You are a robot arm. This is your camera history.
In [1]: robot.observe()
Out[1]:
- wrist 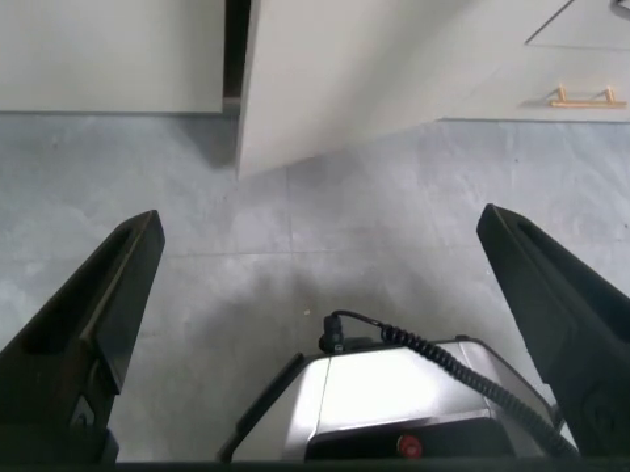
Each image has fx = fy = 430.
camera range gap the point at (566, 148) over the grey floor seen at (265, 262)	19.2 cm
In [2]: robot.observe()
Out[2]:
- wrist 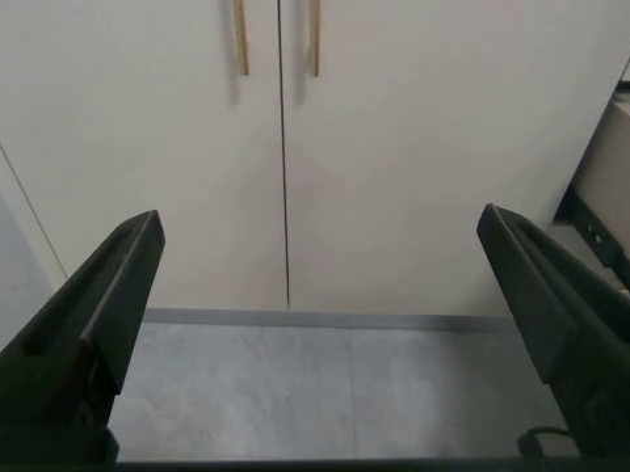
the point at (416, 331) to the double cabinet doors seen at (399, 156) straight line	43.6 cm
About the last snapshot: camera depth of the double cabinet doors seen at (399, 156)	58.4 cm
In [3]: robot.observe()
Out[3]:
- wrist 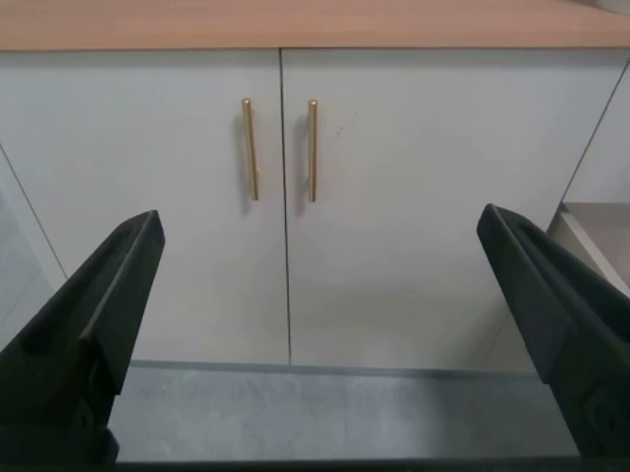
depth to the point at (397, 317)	79.9 cm
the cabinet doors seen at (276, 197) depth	62.5 cm
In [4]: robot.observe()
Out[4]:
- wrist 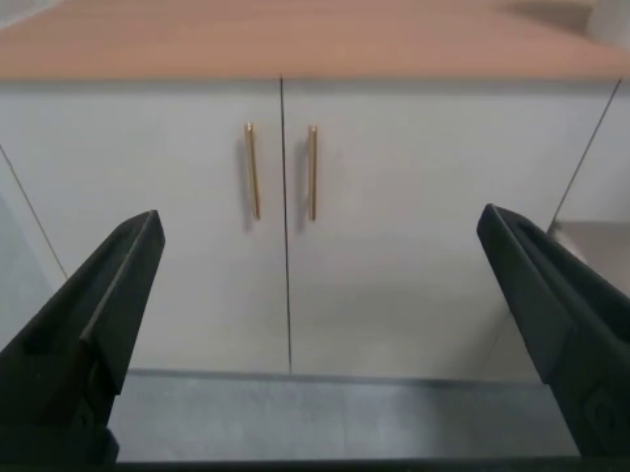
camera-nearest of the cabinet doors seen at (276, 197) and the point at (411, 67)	the point at (411, 67)
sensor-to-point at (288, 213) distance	64.1 cm
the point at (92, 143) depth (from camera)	56.5 cm
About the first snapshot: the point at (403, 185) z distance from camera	85.6 cm
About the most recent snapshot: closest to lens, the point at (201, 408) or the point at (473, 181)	the point at (473, 181)
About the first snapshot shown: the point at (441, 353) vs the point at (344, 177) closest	the point at (441, 353)
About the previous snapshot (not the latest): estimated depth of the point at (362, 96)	52.5 cm
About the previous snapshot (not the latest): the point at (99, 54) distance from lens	49.0 cm
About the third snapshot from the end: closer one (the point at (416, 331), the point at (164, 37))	the point at (164, 37)
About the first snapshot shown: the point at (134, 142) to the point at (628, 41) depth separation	13.6 cm
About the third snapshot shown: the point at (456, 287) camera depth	74.5 cm
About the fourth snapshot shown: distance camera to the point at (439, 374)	91.5 cm
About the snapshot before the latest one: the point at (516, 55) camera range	49.4 cm
